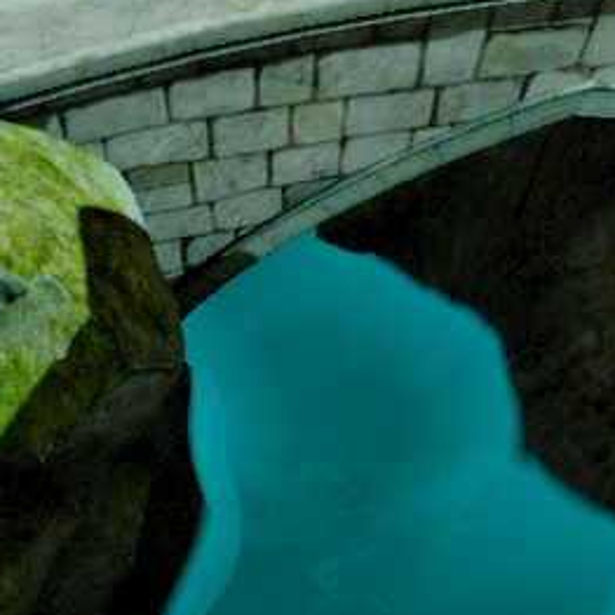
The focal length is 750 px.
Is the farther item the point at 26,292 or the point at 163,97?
the point at 163,97

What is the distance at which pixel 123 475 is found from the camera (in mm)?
6561

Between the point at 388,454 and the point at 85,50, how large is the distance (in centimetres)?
1096

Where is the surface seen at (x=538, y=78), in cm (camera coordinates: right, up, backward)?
(215, 213, -656)

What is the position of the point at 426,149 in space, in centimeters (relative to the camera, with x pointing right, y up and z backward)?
(114, 151, -687)

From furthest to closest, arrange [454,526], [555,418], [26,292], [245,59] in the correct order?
[454,526] → [555,418] → [245,59] → [26,292]

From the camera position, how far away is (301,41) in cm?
556

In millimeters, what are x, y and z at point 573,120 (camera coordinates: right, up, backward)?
(4307, 3022, -11392)

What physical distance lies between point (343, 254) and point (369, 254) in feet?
1.80

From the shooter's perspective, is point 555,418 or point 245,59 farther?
point 555,418

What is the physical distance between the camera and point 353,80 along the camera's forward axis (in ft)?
19.8

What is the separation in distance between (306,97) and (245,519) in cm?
959

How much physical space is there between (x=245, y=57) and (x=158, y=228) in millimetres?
1979

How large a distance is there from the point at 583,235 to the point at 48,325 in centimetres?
948

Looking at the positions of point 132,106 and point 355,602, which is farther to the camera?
point 355,602

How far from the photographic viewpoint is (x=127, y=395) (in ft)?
18.0

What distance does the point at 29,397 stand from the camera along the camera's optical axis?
5248mm

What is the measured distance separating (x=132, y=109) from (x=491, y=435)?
30.1 ft

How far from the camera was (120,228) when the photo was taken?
5.74m

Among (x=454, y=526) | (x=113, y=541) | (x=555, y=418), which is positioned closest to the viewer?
(x=113, y=541)

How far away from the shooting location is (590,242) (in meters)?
12.0

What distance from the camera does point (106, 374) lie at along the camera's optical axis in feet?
17.1

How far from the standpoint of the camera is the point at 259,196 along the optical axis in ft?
22.8
